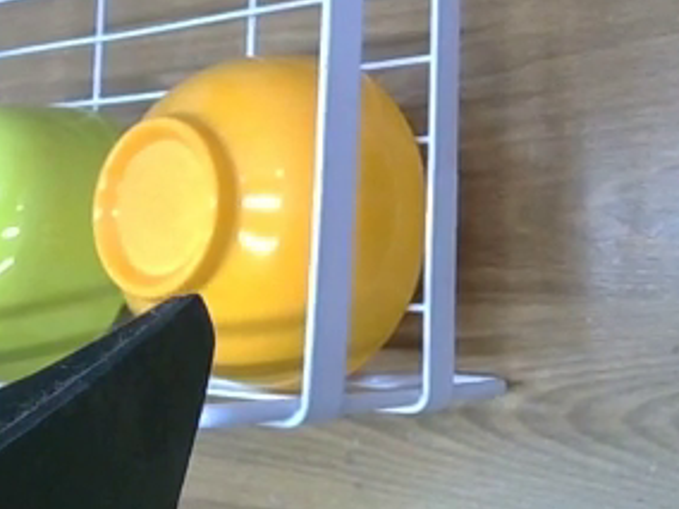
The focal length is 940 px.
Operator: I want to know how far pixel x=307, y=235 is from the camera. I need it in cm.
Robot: Depth: 26.5 centimetres.
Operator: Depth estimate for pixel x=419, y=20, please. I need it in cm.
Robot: Somewhere near 35.2 centimetres.
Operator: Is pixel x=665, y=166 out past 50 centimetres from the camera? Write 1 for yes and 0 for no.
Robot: 0
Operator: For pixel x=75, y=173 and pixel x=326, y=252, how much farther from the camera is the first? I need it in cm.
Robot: by 12.2 centimetres
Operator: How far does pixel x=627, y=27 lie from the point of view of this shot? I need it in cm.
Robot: Looks like 29.8 centimetres.
